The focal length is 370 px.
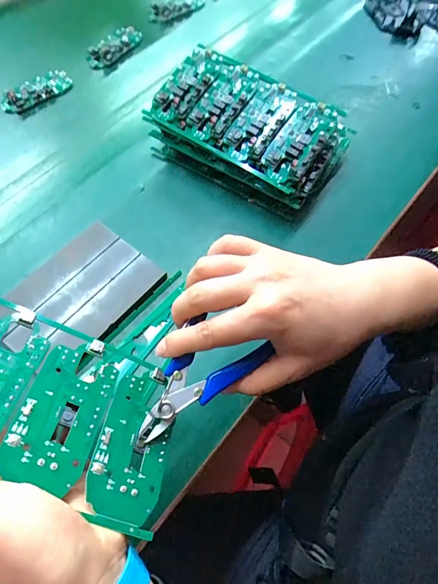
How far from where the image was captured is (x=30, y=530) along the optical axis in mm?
150

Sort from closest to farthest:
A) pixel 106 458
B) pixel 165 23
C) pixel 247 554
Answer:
pixel 106 458, pixel 247 554, pixel 165 23

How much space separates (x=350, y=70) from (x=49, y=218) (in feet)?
1.492

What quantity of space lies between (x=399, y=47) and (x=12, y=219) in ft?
1.918

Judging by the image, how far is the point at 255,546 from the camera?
400 millimetres

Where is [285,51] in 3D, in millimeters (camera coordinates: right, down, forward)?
(95, -345, 566)

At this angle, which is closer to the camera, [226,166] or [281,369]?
[281,369]

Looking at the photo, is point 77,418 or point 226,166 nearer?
point 77,418

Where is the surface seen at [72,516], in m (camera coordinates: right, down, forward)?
(-0.071, 0.109, 0.169)

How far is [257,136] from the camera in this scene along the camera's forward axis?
0.393 m

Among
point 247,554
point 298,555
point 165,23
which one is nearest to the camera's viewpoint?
point 298,555

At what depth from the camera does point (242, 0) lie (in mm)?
718

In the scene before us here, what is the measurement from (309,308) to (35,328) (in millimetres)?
174

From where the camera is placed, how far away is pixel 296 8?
0.768 metres

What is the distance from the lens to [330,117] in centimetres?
40.0

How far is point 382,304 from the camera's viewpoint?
240 millimetres

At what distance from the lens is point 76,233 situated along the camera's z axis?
382mm

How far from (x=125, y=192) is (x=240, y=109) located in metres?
0.152

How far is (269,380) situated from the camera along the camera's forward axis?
23.9cm

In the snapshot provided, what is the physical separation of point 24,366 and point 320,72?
0.562 m

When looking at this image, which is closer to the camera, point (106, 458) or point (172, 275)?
point (106, 458)

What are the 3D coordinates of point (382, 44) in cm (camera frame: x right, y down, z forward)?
(23.7, -35.7, 57.6)

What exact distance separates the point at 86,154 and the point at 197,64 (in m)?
0.166
